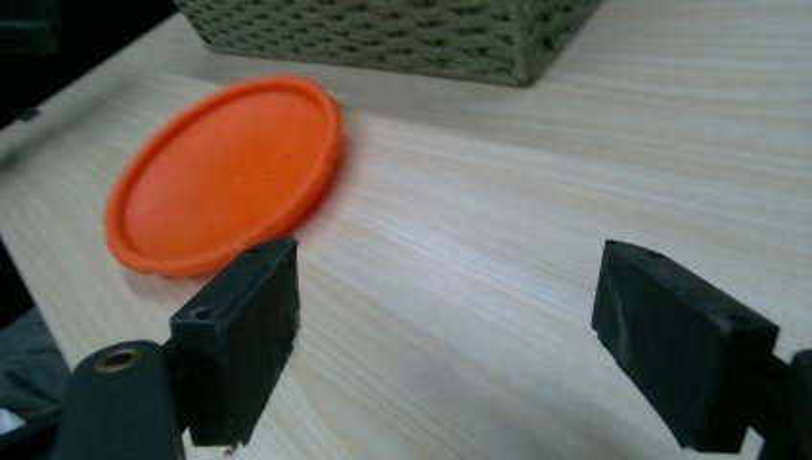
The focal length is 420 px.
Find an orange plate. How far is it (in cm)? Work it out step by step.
Location: (221, 184)
Opposite edges: (107, 239), (339, 116)
Span in pixels = √((339 - 107)² + (239 - 116)²) = 263 px
Actual span ≈ 14.4 cm
Depth = focal length × actual span / span in pixels = 420 × 14.4 / 263 = 23.0 cm
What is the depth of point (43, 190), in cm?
36.1
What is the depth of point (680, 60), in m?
0.20
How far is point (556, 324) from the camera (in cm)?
14.1
